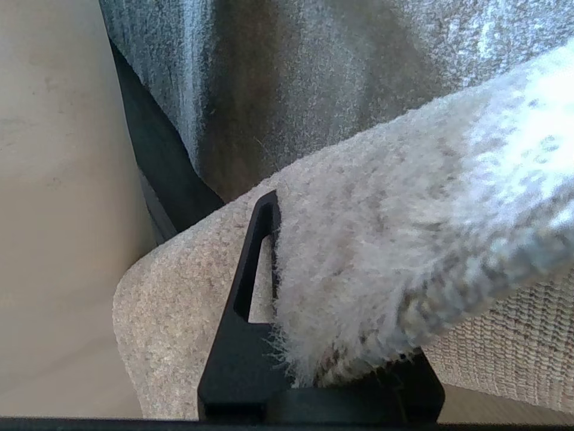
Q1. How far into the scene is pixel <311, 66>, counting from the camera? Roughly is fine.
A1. Roughly 10 inches.

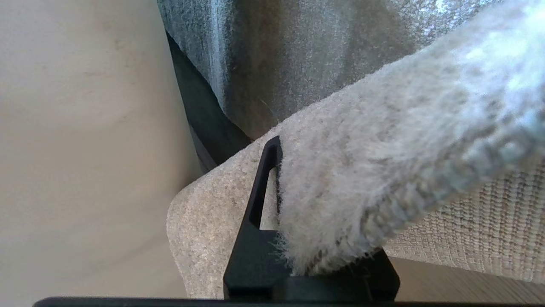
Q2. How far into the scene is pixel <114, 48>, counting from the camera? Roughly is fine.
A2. Roughly 6 inches.

